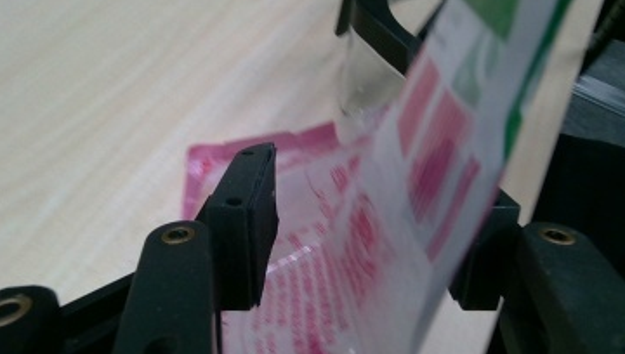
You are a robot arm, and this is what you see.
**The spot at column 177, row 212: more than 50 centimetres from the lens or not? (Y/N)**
N

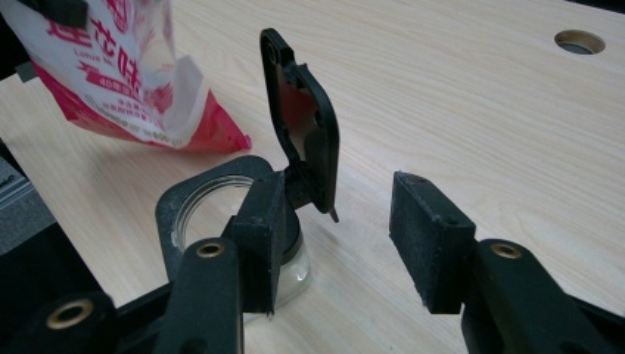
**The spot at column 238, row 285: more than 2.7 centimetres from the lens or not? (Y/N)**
Y

